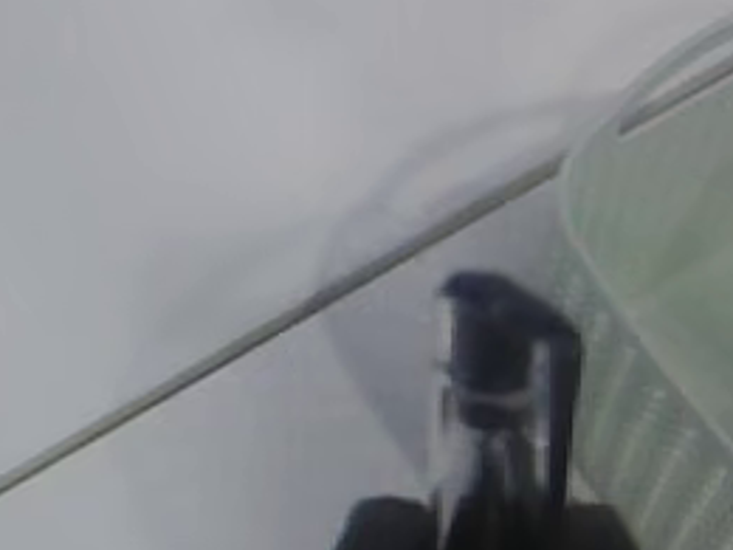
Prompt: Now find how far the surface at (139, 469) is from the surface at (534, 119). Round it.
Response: 18 cm

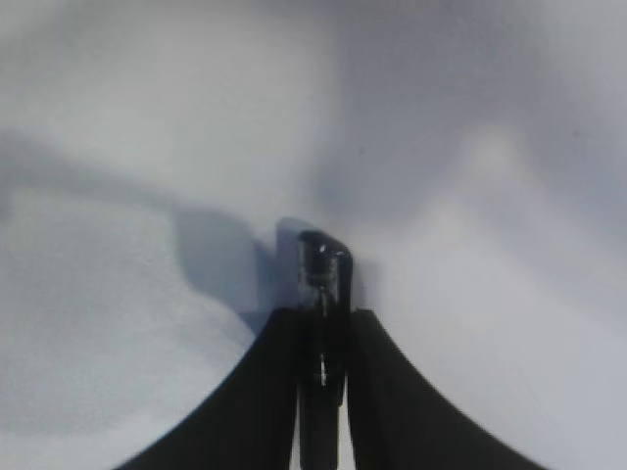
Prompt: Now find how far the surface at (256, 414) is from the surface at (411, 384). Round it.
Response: 3 cm

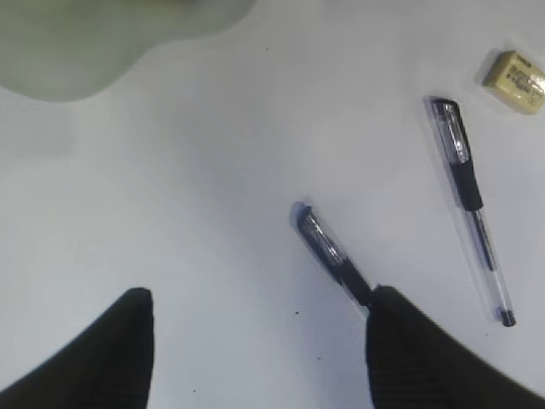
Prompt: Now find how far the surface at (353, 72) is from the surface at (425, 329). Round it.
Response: 19 cm

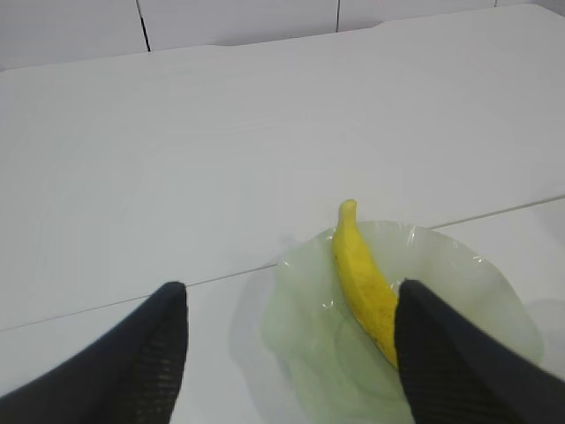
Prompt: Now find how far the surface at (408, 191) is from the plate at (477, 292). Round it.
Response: 19 cm

